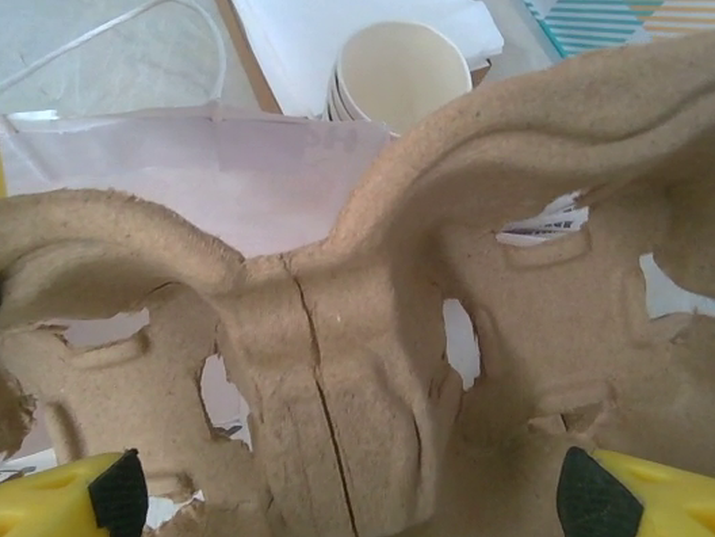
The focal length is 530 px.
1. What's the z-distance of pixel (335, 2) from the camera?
47.7 centimetres
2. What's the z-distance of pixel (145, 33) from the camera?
50.1 centimetres
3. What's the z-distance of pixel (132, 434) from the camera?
12.5 centimetres
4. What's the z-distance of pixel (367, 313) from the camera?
8.7 centimetres
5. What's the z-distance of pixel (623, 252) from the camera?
11.8 centimetres
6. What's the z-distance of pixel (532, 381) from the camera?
12.4 centimetres
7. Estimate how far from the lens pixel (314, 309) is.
8.8 centimetres
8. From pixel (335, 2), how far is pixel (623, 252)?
43.6 centimetres
